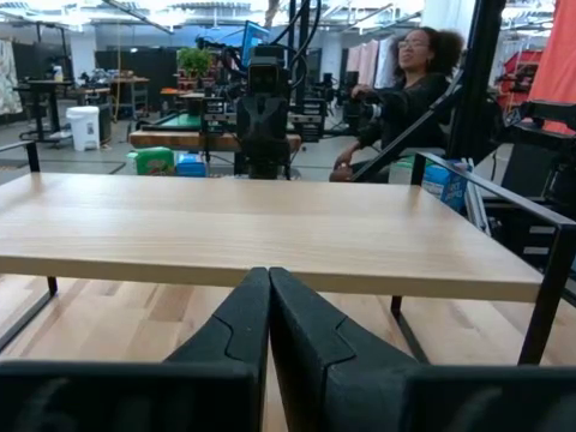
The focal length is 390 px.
<question>Determine if the end effector, advanced 4 cm along its pointing direction, would still be short of the black frame rail at column 561, row 245. (yes/no)</question>
<answer>Yes</answer>
<question>Determine if the black frame rail at column 561, row 245 is positioned left of the end effector. (yes/no)</question>
<answer>No</answer>
